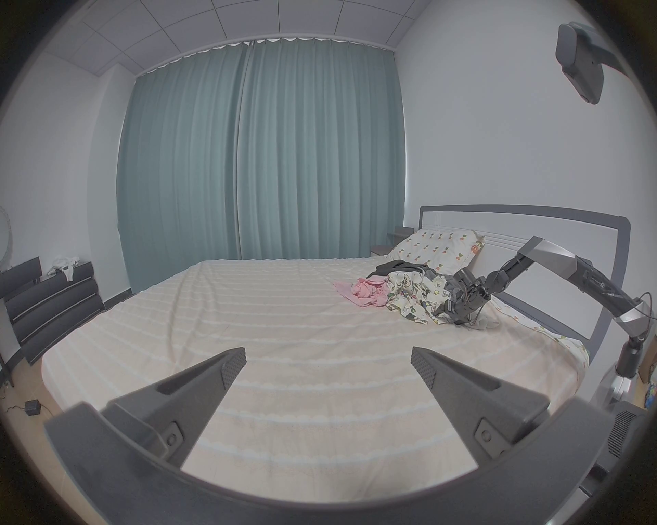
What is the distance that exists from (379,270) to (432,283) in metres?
0.268

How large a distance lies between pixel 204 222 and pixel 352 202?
4.776ft

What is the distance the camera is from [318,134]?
1.445 m

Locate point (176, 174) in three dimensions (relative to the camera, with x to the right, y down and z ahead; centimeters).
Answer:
(-151.5, -88.5, 131.8)

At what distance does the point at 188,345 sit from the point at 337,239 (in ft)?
4.832

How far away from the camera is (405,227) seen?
169.6 centimetres

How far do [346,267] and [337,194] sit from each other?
764mm

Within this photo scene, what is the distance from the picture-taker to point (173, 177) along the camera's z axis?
132.0 centimetres

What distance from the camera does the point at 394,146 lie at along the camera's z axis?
1.595m

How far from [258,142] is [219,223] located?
839 millimetres

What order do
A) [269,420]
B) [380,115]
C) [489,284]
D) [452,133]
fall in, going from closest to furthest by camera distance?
1. [269,420]
2. [489,284]
3. [452,133]
4. [380,115]

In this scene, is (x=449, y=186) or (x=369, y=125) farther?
(x=369, y=125)

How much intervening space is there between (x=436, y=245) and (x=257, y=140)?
1.730m

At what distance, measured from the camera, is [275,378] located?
1.143ft

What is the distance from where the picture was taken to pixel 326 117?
1418mm

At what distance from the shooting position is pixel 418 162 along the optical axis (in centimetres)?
141.7

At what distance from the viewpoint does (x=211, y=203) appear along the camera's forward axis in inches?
57.33

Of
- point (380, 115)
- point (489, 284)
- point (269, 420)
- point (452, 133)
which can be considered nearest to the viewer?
point (269, 420)

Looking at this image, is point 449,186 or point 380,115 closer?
point 449,186

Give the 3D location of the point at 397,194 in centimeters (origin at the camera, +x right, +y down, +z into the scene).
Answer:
(73.5, -71.9, 174.6)

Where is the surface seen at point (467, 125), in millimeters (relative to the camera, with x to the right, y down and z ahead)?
(914, -898, 775)

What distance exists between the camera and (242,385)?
31.9cm

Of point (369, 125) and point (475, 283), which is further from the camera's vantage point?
point (369, 125)
